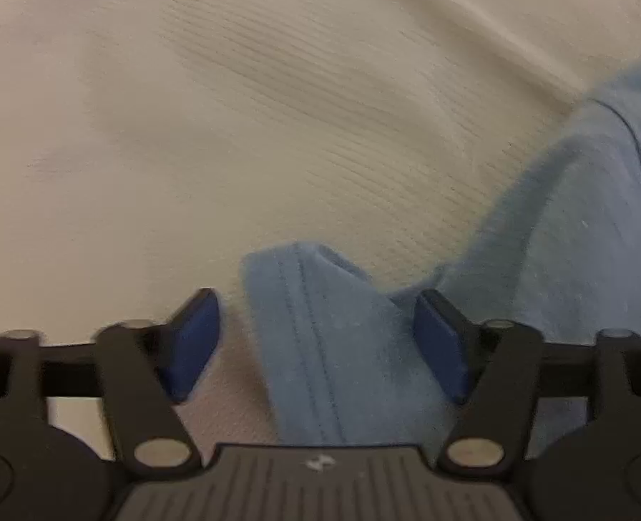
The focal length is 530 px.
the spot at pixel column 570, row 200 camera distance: 140 mm.
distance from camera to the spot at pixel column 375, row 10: 182 mm.
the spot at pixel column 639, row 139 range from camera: 142 mm.
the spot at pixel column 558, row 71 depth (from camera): 166 mm.
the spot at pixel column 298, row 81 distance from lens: 181 mm.
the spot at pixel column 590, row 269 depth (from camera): 135 mm.
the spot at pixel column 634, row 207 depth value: 137 mm.
